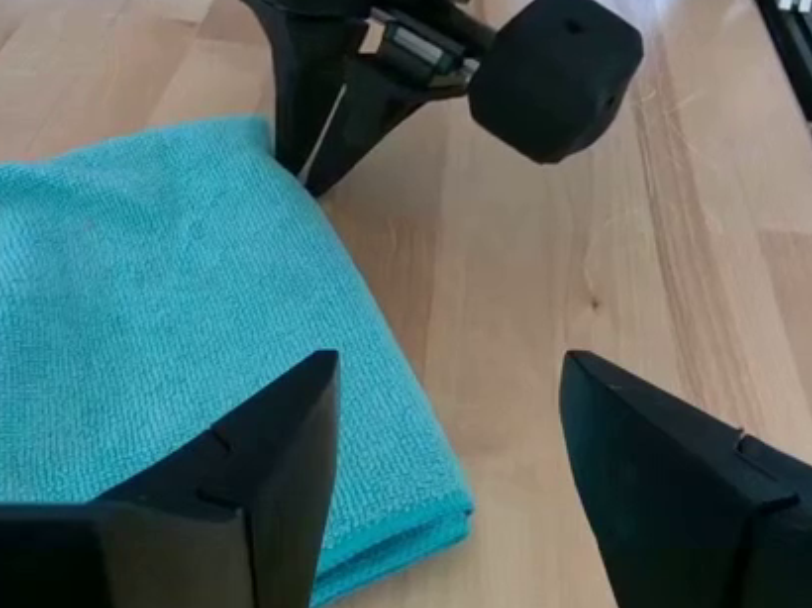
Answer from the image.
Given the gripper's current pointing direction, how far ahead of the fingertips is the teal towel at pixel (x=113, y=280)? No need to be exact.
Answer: Approximately 14cm
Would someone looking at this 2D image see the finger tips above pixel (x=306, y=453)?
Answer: Yes
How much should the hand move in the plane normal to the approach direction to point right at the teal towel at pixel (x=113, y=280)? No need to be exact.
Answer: Left: 12cm; down: 3cm
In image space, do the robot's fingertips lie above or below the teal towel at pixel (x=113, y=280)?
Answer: Below
